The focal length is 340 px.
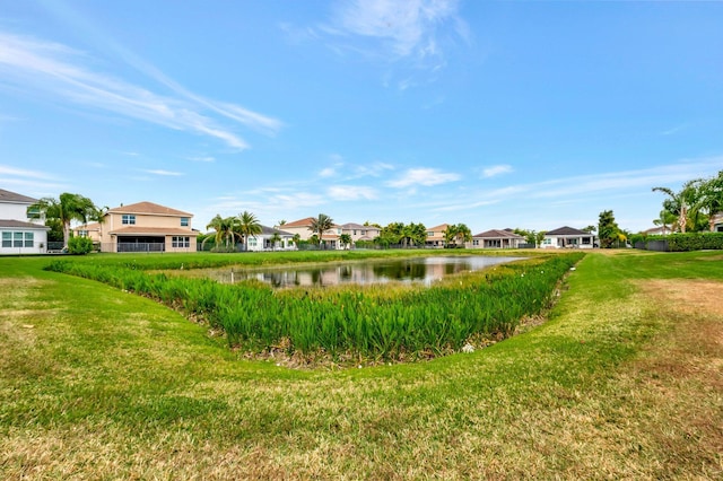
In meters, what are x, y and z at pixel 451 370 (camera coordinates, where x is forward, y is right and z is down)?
(4.57, 1.19, 1.74)

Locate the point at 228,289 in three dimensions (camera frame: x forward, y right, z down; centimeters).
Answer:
(937, -362, 134)

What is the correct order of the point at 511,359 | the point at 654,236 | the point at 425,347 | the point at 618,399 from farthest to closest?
1. the point at 654,236
2. the point at 425,347
3. the point at 511,359
4. the point at 618,399

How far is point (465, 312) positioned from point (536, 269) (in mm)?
12554

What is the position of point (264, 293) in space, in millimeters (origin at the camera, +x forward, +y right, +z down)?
(9391, -2642, 1437)

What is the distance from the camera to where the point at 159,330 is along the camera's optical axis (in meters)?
6.95

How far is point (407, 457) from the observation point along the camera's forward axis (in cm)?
263

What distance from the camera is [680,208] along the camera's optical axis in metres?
44.7

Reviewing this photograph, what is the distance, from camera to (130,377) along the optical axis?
14.0ft

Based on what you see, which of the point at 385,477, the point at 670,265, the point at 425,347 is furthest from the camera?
the point at 670,265

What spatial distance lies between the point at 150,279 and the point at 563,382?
13.3 meters

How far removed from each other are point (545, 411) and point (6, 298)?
39.4ft

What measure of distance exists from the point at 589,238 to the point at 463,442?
8217 cm

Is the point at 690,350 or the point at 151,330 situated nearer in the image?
the point at 690,350

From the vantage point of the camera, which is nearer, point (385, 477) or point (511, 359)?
point (385, 477)

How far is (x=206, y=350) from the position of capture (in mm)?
5859

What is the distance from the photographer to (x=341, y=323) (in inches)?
230

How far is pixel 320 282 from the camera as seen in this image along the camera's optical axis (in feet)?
61.8

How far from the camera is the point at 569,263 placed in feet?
77.7

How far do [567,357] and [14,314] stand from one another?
33.7 ft

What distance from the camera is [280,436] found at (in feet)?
9.66

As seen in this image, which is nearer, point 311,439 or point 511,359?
point 311,439

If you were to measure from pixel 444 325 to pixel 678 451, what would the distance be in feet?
11.2
